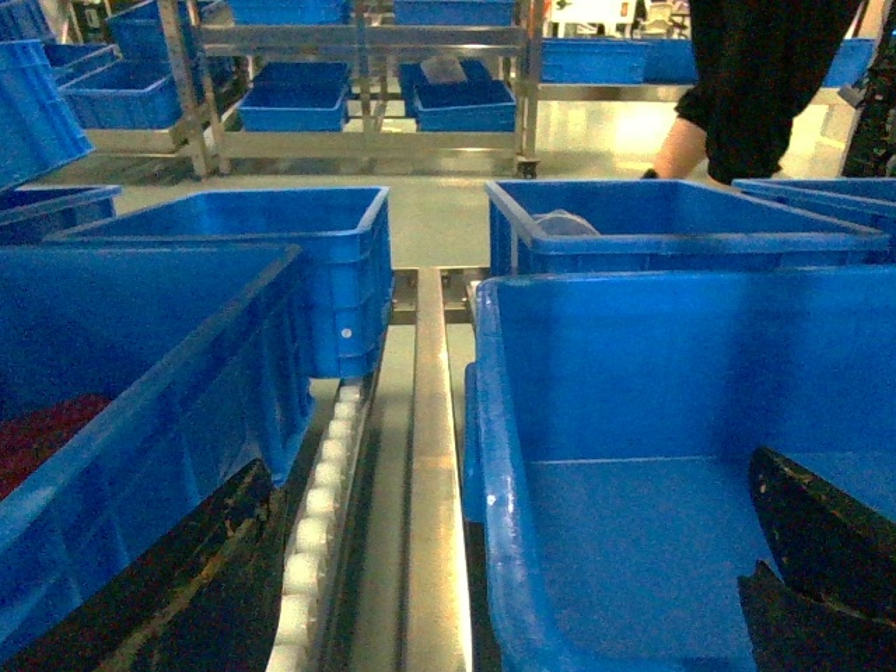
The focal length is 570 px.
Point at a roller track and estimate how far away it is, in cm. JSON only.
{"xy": [329, 475], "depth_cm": 47.2}
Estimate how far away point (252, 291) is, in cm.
38.7
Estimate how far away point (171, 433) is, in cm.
27.2
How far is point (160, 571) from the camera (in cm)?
6.9
